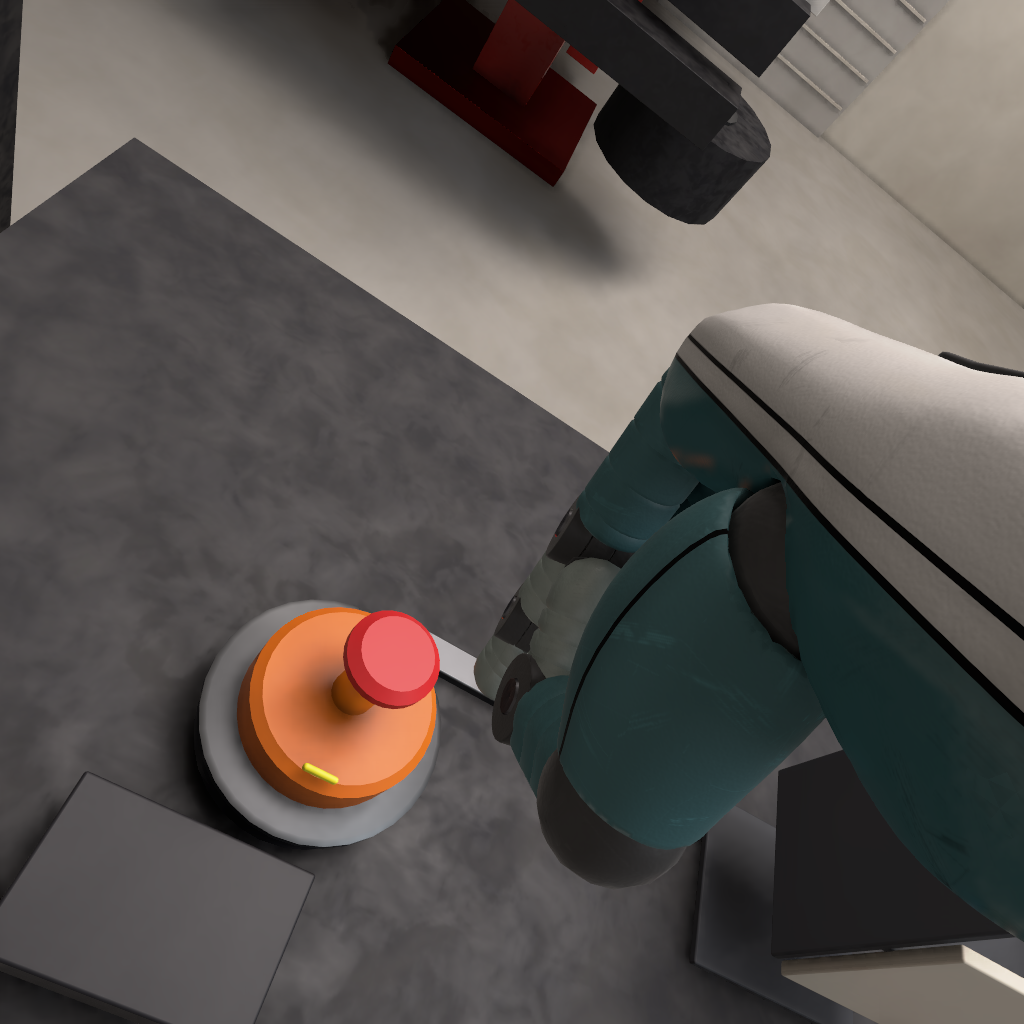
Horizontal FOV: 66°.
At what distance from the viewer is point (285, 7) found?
2487 mm

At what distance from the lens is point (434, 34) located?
2.745 m

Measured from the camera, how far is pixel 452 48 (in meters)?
2.762

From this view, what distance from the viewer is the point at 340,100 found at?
2396 millimetres

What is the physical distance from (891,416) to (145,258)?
2.395 feet

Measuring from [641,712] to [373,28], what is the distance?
313.2 centimetres

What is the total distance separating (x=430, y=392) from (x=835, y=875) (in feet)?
1.740

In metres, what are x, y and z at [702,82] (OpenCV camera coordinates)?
(0.425, -0.958, 1.759)

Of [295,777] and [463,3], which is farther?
[463,3]

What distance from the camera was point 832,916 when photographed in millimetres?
524

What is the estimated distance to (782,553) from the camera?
8.5cm

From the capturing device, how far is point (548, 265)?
253.7 centimetres

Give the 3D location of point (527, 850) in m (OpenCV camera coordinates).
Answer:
(0.012, 0.255, 0.595)

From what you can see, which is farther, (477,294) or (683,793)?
(477,294)

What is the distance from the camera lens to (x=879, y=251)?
421.0 centimetres

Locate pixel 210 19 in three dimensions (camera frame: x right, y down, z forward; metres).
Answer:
(-0.866, -1.414, 2.266)

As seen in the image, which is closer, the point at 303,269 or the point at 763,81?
the point at 303,269

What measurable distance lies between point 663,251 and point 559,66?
3.310 feet

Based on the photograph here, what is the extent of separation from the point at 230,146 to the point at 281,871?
206.6 centimetres

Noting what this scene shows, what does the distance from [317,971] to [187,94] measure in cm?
221.7

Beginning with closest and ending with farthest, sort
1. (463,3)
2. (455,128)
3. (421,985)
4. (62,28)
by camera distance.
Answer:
(421,985) → (62,28) → (455,128) → (463,3)

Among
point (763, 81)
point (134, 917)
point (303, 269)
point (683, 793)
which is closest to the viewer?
point (683, 793)

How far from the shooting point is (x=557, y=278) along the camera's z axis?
2.527m
